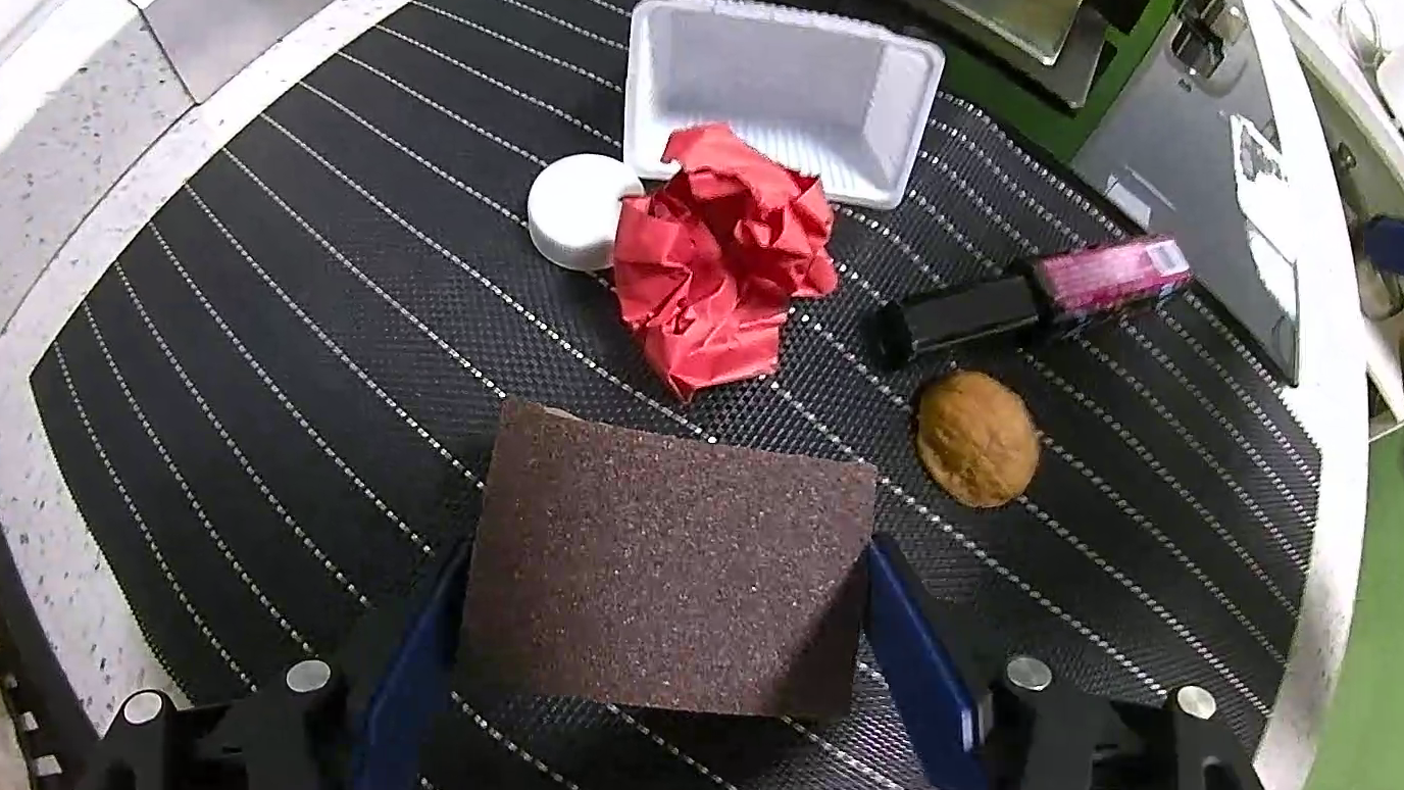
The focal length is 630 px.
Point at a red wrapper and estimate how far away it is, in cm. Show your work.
Pixel: (715, 253)
Edge pixels: (647, 358), (784, 166)
Apparent size = √((784 - 647)² + (358 - 166)²) = 236 px
Physical size ≈ 5.1 cm
Distance from the camera = focal length · physical size / apparent size = 630 · 5.1 / 236 = 13.6 cm
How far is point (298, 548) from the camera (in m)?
0.133
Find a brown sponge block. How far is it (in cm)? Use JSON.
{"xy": [637, 566], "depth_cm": 10.2}
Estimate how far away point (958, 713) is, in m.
0.067
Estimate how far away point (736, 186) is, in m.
0.122
